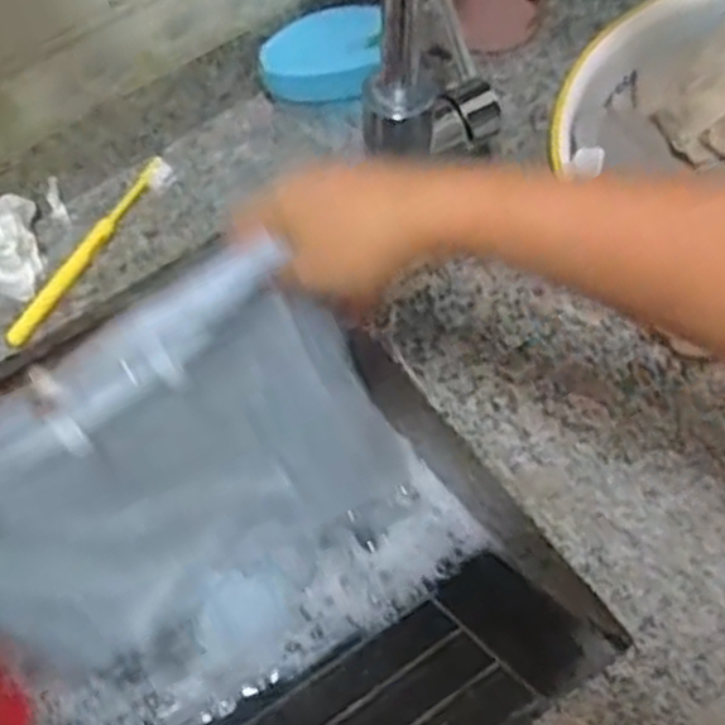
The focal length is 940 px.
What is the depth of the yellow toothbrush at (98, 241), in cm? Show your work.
Edge pixels: (165, 161), (8, 346)
Actual size parallel to the image plane: about 16.9 cm
Size in pixels = sqrt((165 - 8)^2 + (346 - 161)^2) = 243 px
Distance = focal length * actual size / size in pixels = 940 * 16.9 / 243 = 65.4 cm
